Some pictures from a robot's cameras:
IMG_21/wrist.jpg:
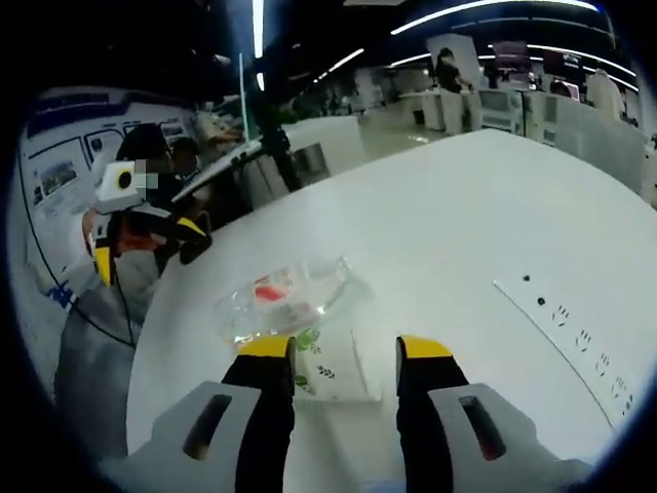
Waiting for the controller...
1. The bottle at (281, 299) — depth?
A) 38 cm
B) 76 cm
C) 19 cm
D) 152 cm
C
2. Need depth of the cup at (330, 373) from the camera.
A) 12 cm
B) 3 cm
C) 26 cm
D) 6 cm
A
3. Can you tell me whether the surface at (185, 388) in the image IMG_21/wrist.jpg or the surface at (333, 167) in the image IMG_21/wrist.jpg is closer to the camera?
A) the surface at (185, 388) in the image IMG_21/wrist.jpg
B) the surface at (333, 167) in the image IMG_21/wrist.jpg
A
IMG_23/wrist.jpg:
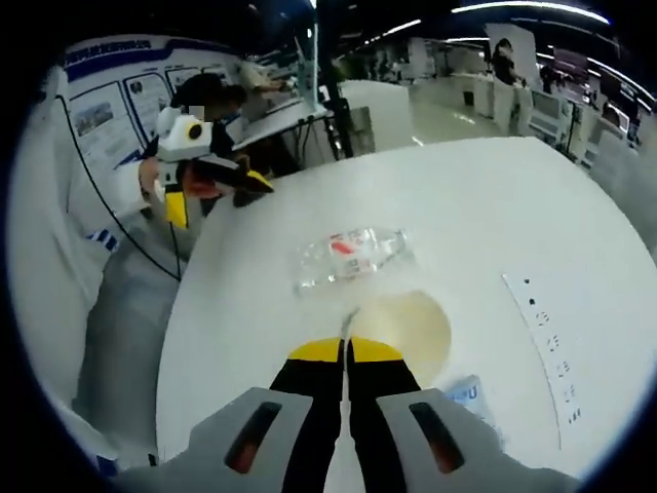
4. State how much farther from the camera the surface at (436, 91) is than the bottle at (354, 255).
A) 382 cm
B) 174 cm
A
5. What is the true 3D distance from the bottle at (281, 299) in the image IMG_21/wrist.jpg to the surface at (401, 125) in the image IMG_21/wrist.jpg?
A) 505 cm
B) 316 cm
A
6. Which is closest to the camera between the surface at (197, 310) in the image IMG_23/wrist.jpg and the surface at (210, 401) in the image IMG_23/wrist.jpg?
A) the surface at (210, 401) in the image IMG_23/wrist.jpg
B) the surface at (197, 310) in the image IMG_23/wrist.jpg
A
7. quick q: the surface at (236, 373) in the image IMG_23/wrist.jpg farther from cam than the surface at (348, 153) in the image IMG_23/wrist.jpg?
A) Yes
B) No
B
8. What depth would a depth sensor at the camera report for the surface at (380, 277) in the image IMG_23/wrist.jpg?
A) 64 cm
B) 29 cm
B
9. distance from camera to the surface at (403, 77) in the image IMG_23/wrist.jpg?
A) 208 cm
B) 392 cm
B
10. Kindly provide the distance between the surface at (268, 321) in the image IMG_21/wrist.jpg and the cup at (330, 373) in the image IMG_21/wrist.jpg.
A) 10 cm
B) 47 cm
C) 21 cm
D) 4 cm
A
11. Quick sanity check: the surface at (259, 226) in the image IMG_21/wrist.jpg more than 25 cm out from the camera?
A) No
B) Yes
B
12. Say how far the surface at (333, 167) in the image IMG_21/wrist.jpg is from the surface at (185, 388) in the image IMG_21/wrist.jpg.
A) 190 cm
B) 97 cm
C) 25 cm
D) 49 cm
A
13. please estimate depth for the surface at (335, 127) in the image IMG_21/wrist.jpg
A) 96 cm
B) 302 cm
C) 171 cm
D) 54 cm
C
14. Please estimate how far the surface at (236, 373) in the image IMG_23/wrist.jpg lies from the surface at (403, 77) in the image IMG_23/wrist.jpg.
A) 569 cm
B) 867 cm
A
